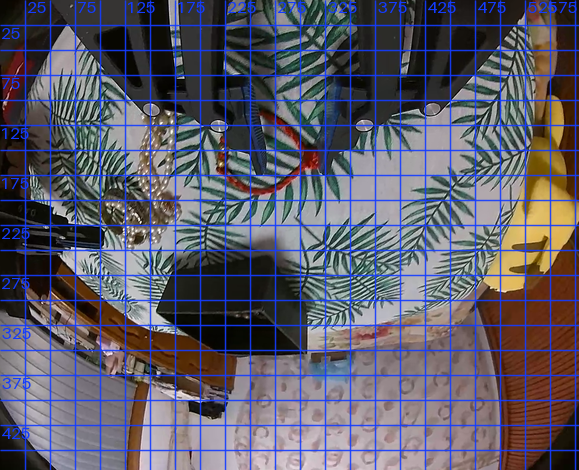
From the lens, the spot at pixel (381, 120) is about 7.1 centimetres away.
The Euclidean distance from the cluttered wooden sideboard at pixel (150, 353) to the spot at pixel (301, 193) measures 163.3 centimetres.
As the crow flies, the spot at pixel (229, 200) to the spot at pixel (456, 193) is 18.0 centimetres.
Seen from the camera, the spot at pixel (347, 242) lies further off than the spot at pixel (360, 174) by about 4.6 centimetres.
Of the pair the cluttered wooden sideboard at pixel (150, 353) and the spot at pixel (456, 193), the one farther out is the cluttered wooden sideboard at pixel (150, 353).
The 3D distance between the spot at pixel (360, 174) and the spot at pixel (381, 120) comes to 7.4 centimetres.
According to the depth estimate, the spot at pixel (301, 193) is 15.8 centimetres from the camera.
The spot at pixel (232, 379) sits 192.6 centimetres from the camera.
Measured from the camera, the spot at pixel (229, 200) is 16.5 centimetres away.
